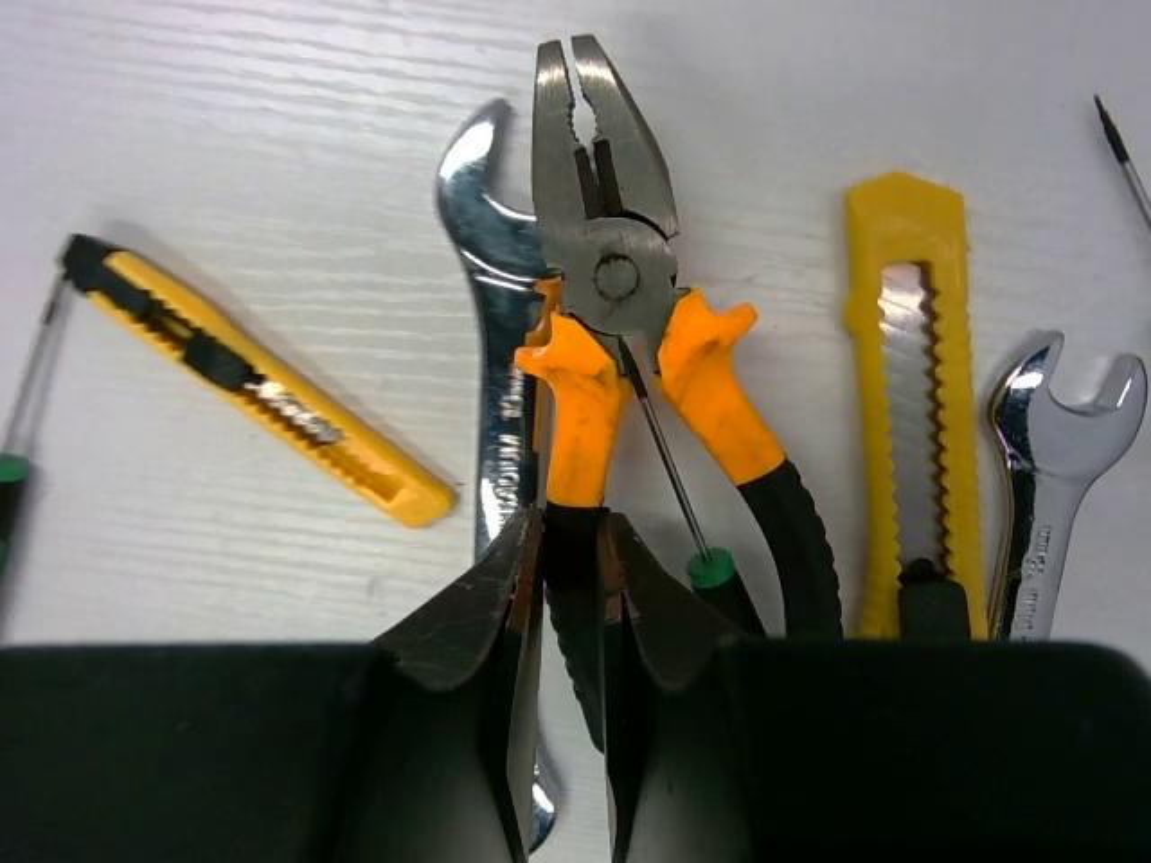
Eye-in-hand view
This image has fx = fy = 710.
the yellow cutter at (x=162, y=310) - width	0.5 inches
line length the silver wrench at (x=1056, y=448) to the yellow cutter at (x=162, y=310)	7.8 inches
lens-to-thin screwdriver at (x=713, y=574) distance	6.0 inches
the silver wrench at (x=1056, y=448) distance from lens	6.0 inches
